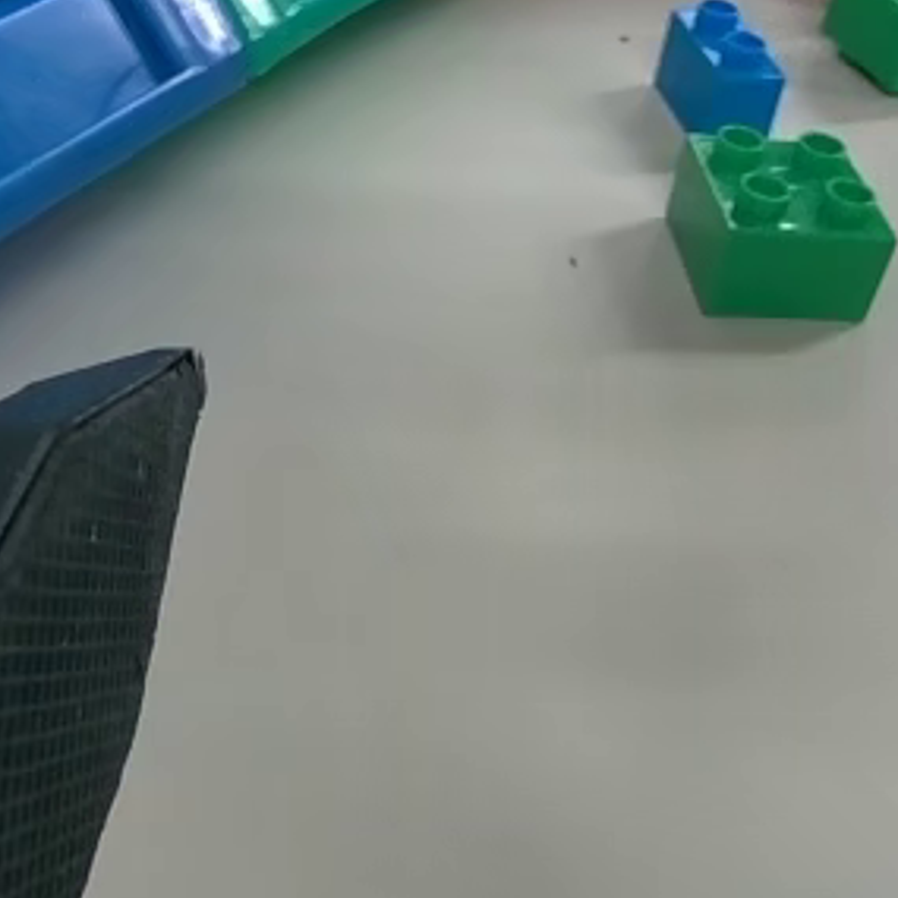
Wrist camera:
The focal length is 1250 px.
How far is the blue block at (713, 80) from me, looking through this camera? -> approx. 263 mm
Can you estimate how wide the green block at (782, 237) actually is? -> approx. 42 mm
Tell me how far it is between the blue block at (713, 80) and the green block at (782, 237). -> approx. 61 mm
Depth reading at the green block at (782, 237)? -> approx. 215 mm
